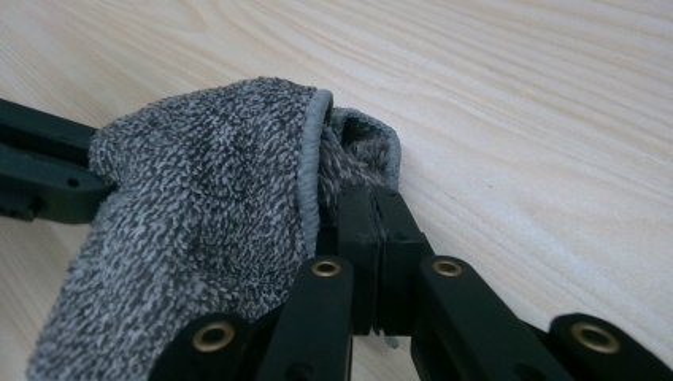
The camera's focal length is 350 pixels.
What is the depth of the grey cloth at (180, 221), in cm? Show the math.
Physical size ~ 10.4 cm
Opposite edges: (63, 286), (370, 118)
Size in the image = sqrt((370 - 63)**2 + (286 - 118)**2) = 350 px
Depth = focal length * physical size / size in the image = 350 * 10.4 / 350 = 10.4 cm
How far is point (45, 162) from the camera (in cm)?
10.0
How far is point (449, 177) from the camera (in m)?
0.147
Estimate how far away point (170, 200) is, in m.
0.085
